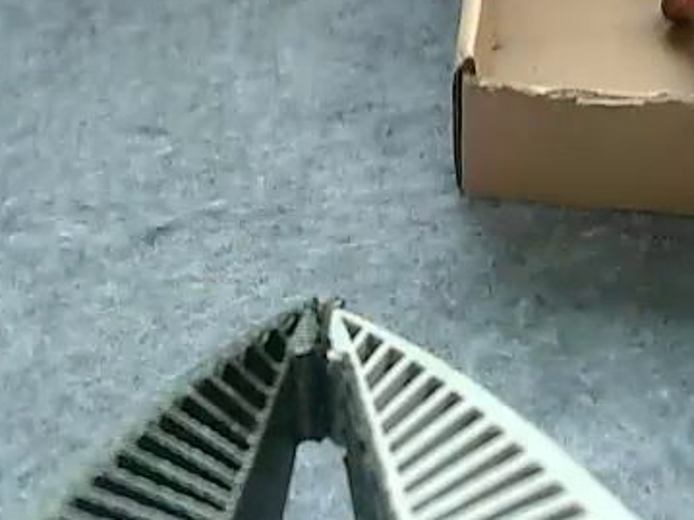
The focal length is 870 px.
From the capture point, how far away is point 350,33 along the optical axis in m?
0.258

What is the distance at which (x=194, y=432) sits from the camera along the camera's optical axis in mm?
103

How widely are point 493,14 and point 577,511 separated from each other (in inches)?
7.05

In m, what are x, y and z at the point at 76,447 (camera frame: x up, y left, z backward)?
(-0.042, 0.061, -0.205)

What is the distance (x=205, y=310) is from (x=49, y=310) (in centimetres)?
4.1

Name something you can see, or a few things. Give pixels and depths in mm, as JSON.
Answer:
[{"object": "box", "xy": [604, 140], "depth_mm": 187}]

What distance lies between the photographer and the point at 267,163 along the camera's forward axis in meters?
0.238

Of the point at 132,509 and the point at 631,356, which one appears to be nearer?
the point at 132,509

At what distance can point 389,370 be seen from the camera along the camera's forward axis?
0.119 metres

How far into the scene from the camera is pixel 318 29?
26.0cm

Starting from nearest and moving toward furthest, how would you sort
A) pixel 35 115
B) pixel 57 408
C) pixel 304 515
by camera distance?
pixel 304 515 → pixel 57 408 → pixel 35 115

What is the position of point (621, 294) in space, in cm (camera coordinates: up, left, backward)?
(-0.8, -6.4, -20.4)

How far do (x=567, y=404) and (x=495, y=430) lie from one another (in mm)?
97

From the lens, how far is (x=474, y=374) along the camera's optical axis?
20.0cm

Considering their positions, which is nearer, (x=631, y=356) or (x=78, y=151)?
(x=631, y=356)

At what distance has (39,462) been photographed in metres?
0.204

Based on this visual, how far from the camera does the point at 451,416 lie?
0.105m

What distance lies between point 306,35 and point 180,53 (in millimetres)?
39
